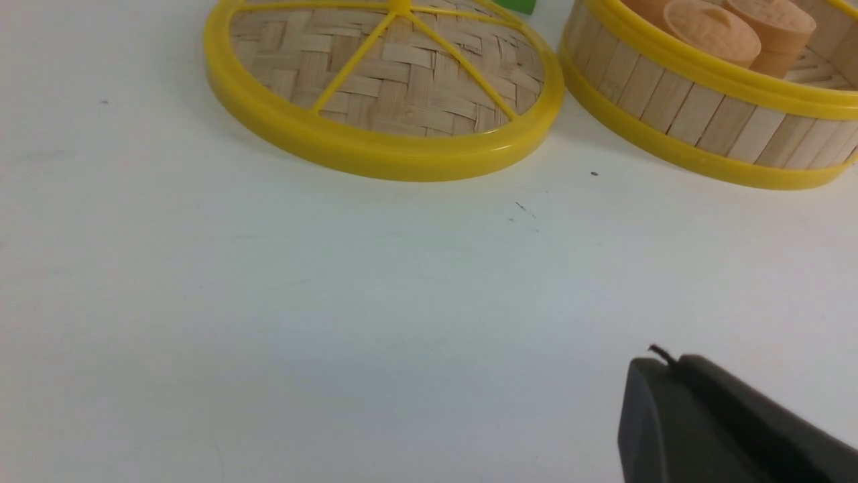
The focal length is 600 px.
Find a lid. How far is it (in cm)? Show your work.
Location: (396, 81)
Endpoints: (213, 90), (564, 90)
Apparent span = 564 - 213 = 351 px
Real span ≈ 21.2 cm
Depth = focal length · real span / apparent span = 600 · 21.2 / 351 = 36.2 cm
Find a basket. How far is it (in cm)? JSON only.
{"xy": [698, 114], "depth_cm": 35.8}
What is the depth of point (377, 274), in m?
0.27
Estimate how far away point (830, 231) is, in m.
0.36
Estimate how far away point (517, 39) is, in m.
0.41
